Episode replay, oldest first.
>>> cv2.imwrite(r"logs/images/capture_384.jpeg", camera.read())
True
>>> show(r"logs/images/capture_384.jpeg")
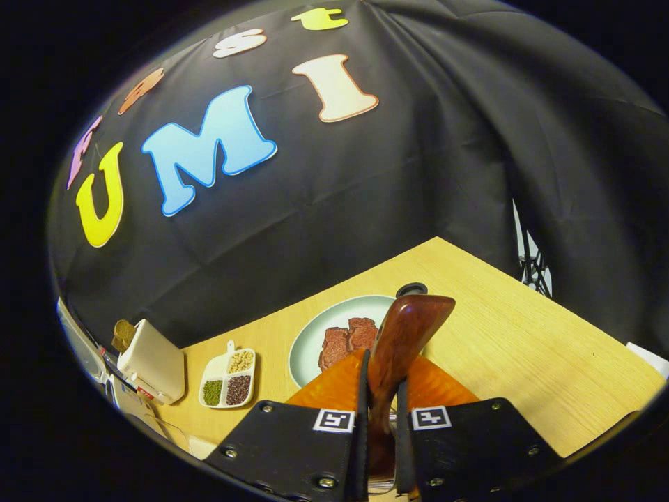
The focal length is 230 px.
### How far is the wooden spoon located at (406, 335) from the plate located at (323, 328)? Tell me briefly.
~0.272m

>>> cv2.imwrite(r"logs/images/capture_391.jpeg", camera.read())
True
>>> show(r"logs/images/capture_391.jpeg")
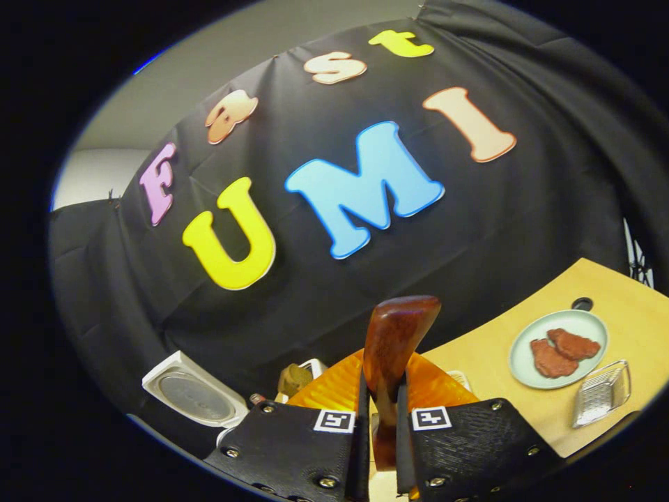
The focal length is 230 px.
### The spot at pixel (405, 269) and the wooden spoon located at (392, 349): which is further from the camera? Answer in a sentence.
The spot at pixel (405, 269) is further.

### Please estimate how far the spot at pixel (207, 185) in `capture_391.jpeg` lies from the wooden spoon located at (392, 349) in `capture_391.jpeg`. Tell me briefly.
Close to 0.777m.

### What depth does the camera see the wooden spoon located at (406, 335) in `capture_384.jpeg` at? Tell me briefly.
About 0.082m from the camera.

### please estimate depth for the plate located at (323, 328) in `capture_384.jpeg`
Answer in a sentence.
Its depth is about 0.332m.

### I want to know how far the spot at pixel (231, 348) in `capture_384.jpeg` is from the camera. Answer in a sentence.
The camera is 0.374m from the spot at pixel (231, 348) in `capture_384.jpeg`.

